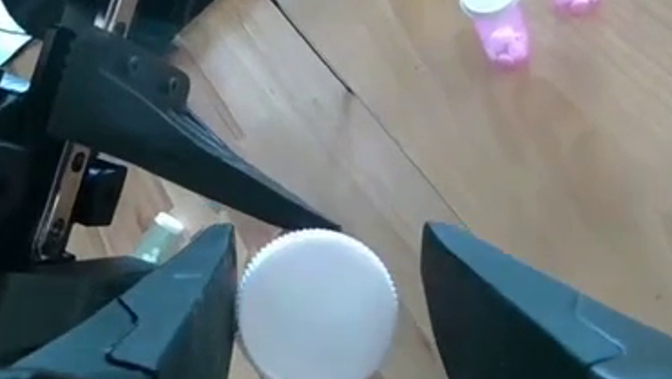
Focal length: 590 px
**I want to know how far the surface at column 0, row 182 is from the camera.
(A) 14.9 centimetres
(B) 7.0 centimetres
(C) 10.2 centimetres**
A

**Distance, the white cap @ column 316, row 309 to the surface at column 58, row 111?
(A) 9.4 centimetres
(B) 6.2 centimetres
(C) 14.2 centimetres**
A

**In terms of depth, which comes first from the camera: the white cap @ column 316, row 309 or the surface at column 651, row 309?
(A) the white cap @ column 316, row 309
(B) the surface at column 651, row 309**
A

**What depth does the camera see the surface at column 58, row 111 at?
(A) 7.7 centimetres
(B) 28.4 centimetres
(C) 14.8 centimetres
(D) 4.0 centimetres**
C

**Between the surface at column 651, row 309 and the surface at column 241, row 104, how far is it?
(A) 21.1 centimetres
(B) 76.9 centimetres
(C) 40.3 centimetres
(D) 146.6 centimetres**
C

